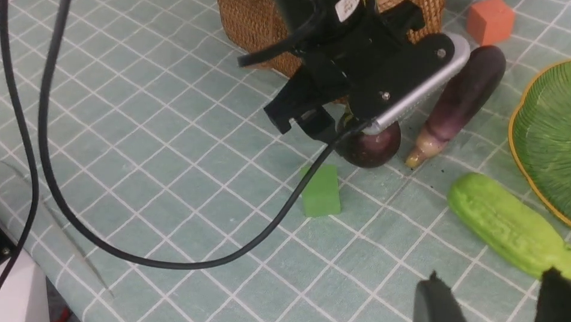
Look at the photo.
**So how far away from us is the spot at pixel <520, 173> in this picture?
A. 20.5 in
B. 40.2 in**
A

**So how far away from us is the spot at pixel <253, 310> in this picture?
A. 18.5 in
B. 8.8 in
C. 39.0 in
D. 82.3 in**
A

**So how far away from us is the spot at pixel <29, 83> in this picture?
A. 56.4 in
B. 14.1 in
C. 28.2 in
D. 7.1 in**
C

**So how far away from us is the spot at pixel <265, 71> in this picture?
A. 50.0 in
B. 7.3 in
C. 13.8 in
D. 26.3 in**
D

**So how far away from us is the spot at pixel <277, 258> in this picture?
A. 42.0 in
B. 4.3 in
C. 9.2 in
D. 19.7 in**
D

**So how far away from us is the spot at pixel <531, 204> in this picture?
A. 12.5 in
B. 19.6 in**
B

